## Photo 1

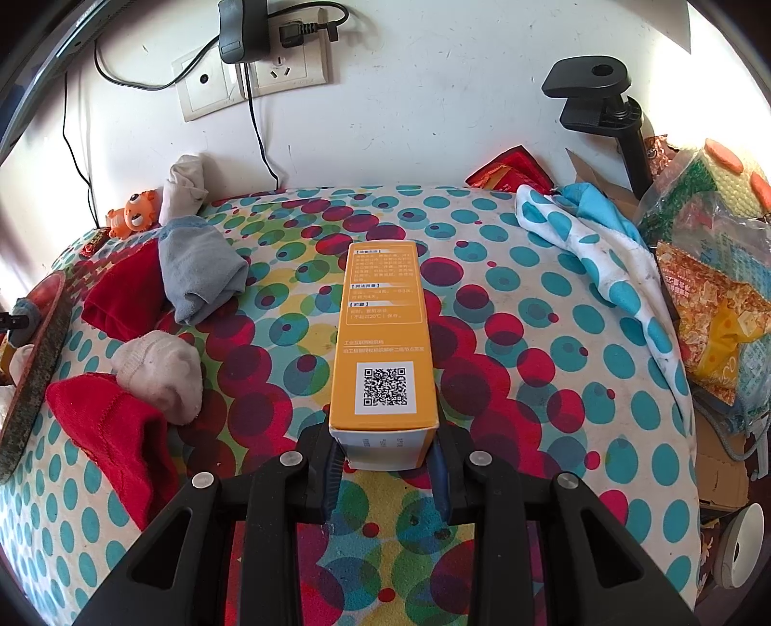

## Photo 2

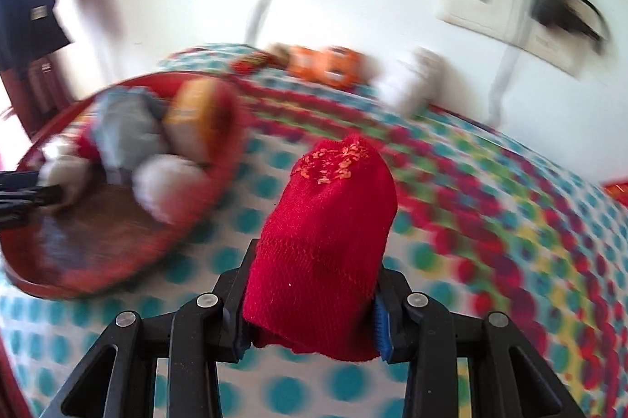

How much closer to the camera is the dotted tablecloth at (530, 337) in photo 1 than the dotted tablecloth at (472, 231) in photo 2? 5.1 centimetres
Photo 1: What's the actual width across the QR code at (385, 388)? 1.8 centimetres
